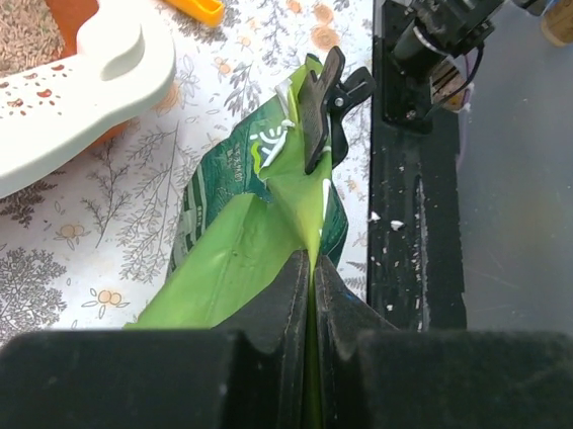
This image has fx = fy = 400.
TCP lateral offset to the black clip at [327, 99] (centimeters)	0.6 to the right
